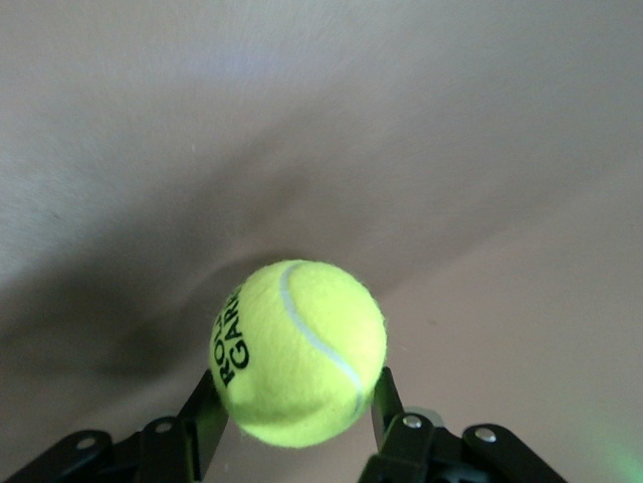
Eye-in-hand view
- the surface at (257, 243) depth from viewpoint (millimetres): 187
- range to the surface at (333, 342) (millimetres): 134
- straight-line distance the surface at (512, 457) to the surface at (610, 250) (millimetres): 185
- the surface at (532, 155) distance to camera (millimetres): 193
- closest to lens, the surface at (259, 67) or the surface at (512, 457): surface at (512, 457)
